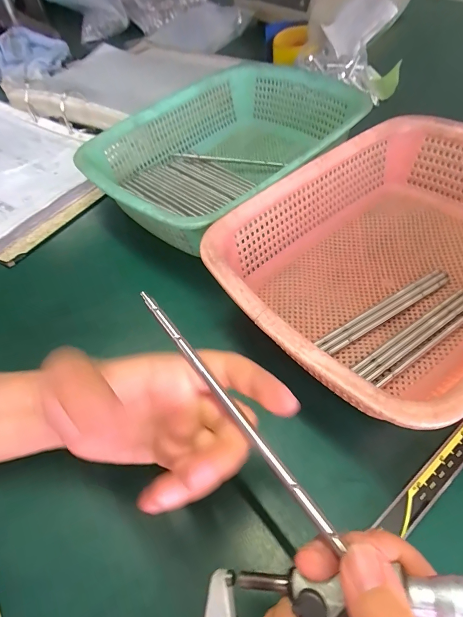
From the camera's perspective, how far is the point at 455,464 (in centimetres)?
23.7

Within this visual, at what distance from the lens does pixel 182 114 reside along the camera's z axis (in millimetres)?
461

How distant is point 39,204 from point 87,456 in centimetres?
33.2

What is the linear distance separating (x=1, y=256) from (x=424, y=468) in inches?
17.33

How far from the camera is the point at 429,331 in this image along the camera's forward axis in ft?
0.969

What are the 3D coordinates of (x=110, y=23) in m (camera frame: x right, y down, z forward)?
(-0.272, -0.641, 0.817)

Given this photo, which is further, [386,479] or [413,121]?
[413,121]

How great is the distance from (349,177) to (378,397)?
0.834 ft

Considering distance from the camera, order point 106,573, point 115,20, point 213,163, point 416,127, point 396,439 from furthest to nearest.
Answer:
point 115,20 > point 213,163 > point 416,127 > point 396,439 > point 106,573

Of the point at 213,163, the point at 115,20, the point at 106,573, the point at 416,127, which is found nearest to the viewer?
the point at 106,573

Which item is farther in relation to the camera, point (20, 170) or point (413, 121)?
point (20, 170)

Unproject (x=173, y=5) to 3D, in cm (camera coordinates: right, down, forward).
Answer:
(-13.2, -68.9, 82.5)

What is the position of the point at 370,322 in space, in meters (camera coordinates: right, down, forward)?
(0.118, 0.012, 0.308)

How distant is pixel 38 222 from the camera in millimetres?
424

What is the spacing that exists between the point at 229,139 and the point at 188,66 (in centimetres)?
33.7

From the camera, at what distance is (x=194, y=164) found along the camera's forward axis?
0.471 m

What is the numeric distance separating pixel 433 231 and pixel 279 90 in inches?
10.84

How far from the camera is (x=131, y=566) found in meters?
0.232

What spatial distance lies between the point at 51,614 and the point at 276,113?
0.556 metres

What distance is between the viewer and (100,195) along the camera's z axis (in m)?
0.471

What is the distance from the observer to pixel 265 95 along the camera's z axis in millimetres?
491

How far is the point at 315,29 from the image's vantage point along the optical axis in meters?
0.603

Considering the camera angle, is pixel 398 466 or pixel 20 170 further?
pixel 20 170
